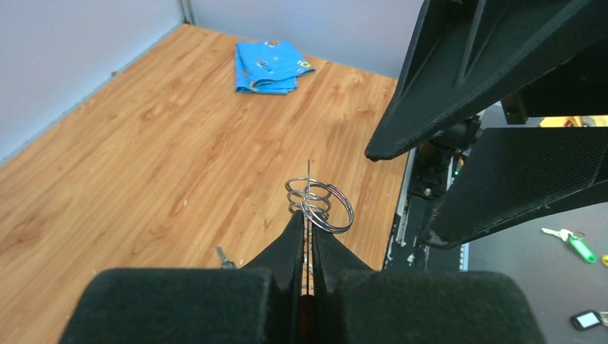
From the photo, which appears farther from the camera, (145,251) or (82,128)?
(82,128)

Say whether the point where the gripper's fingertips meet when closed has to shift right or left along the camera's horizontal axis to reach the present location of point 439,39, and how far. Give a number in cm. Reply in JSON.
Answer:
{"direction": "right", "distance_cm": 5.1}

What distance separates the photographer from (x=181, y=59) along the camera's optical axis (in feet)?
2.620

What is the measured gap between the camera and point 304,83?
2.525 feet

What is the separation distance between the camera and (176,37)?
0.860 m

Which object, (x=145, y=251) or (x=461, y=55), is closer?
(x=461, y=55)

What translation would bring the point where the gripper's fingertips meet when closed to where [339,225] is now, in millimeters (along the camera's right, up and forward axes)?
(53, -68, 387)

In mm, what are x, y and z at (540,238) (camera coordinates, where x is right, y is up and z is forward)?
(412, -112, 544)

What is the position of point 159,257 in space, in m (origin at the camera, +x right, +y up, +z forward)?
(-0.235, -0.129, 0.482)

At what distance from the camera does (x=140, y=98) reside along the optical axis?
700 millimetres

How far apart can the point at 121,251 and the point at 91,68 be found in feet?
1.548

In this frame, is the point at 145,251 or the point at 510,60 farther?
the point at 145,251

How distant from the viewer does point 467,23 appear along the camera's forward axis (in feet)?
0.376

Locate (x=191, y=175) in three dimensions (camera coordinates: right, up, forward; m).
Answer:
(-0.221, -0.002, 0.580)

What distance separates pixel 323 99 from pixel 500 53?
0.659m

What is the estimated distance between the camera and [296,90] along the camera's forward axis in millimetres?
749

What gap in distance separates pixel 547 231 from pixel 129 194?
75.3cm

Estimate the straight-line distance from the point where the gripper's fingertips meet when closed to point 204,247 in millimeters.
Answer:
398

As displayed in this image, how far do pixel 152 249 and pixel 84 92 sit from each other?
452 millimetres

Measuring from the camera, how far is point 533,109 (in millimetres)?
156

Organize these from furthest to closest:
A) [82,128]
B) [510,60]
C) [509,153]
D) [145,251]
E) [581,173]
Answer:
[82,128]
[145,251]
[509,153]
[581,173]
[510,60]

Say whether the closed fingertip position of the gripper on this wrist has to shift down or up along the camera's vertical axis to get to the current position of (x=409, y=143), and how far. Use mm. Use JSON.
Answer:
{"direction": "up", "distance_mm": 28}

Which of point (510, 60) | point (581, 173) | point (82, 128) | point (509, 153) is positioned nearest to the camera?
point (510, 60)

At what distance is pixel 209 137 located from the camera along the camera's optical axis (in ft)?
2.101

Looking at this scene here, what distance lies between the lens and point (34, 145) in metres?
0.600

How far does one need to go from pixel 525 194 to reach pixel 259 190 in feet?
1.576

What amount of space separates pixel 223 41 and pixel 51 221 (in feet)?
1.976
